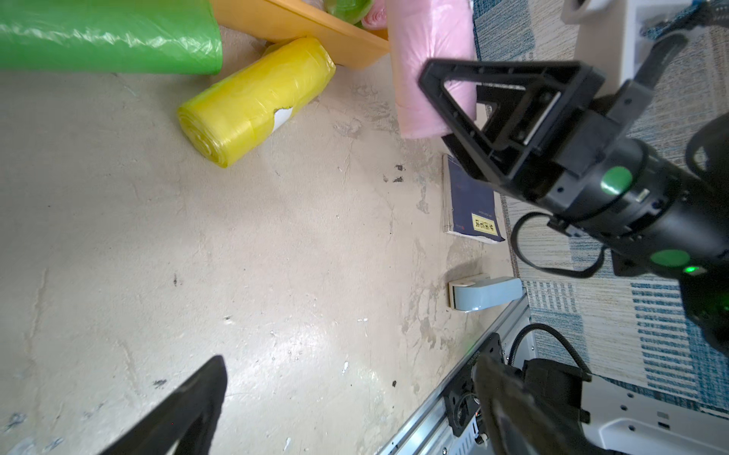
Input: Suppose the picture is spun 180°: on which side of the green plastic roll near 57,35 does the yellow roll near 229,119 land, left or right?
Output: Left.
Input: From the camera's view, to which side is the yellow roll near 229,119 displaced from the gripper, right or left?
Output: Left.
